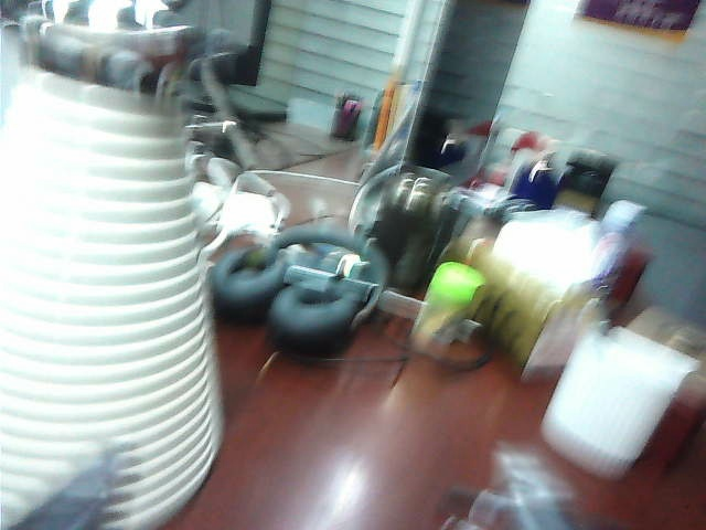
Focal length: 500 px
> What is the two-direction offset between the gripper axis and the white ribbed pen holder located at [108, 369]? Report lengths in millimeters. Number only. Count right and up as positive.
(-121, -90)
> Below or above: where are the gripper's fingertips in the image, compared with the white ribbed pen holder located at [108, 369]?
below
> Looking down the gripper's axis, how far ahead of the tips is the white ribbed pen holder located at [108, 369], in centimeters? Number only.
13.2
